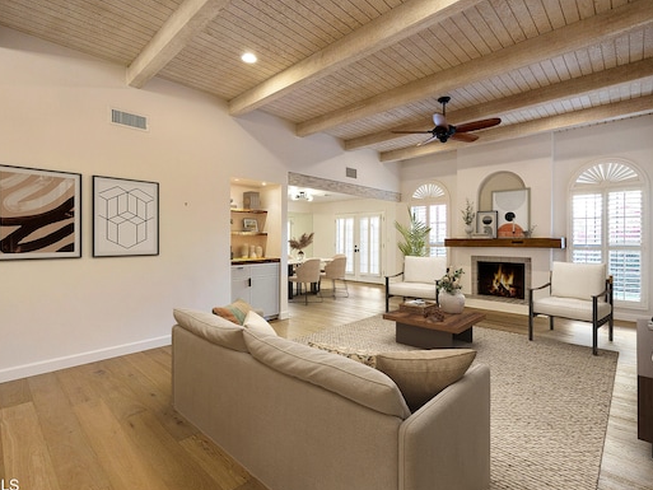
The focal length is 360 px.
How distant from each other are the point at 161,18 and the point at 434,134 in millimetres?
3134

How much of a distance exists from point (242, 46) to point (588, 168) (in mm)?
5548

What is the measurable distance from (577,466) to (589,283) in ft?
9.92

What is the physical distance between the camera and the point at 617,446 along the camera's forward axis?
2.20 m

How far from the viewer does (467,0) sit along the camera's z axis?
236 centimetres

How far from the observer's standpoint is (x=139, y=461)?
2.09 m

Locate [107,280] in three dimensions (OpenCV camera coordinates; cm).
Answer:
(-230, 37, 384)

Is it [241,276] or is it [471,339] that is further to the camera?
[241,276]

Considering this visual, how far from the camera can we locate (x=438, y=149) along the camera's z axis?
6614 mm

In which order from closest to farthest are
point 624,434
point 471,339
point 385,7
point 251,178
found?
point 624,434 → point 385,7 → point 471,339 → point 251,178

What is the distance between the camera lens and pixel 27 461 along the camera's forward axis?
2102 mm

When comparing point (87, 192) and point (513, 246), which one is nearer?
point (87, 192)

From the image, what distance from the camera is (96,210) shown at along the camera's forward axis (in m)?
3.72

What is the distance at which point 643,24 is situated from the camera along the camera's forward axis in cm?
261

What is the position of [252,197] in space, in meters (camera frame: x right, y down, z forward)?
(-1.19, -0.77, 5.81)

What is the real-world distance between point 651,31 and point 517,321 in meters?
3.78

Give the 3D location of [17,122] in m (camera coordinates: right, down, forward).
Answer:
(-2.79, -1.11, 3.28)

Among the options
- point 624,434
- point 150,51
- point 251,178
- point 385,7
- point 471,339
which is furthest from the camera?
point 251,178

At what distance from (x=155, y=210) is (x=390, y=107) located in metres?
3.06

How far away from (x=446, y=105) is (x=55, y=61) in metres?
4.53

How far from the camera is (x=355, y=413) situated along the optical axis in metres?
1.38

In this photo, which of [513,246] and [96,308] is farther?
[513,246]

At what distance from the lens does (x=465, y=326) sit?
12.8ft
